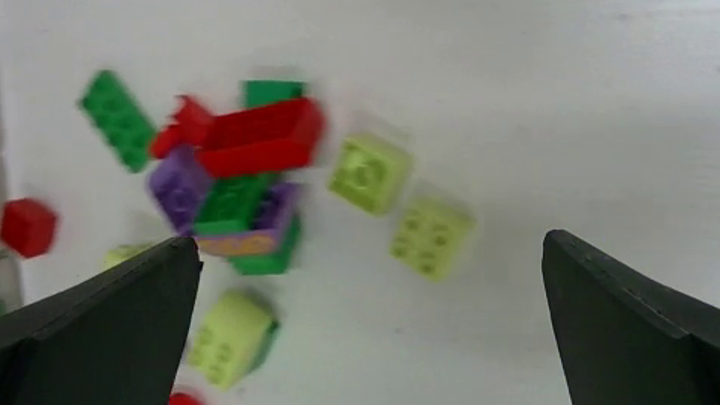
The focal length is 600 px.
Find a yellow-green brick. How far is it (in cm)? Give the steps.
Location: (372, 171)
Edges: (353, 203), (383, 141)
Size in the image = sqrt((383 - 353)^2 + (203 - 141)^2) = 69 px
Physical size ≈ 3.5 cm
Depth = focal length * physical size / size in the image = 600 * 3.5 / 69 = 30.4 cm
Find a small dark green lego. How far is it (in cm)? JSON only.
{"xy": [117, 115], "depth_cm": 38.1}
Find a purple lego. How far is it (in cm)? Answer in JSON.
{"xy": [180, 183], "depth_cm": 35.4}
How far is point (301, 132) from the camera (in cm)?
29.9
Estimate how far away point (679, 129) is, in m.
0.257
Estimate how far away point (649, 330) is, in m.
0.087
